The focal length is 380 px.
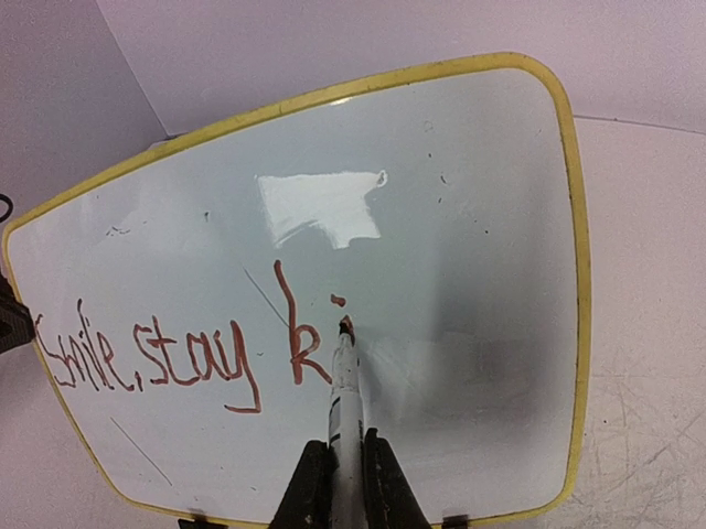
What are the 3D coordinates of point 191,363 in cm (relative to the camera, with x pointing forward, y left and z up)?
(16.0, 7.0, -4.4)

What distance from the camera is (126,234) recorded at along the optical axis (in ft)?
0.483

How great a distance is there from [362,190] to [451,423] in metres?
0.100

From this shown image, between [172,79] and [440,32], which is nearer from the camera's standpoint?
[440,32]

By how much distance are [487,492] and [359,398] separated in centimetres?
10.3

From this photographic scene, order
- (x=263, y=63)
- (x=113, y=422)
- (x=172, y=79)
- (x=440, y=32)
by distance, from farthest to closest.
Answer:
(x=172, y=79)
(x=263, y=63)
(x=440, y=32)
(x=113, y=422)

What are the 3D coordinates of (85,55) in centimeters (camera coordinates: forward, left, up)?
(52.3, 48.8, 39.7)

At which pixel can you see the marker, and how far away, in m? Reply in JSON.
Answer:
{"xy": [344, 386], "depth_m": 0.114}

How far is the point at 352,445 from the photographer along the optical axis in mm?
86

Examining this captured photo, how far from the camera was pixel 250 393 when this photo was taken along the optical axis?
0.158 m

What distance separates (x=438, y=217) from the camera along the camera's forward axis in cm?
12.3

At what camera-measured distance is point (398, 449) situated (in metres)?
0.152

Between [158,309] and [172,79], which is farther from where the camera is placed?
[172,79]

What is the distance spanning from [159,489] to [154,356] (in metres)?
0.111

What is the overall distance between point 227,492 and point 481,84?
229 millimetres

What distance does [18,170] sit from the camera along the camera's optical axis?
459mm

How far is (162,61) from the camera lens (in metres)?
0.586

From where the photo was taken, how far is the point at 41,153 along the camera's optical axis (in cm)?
49.4
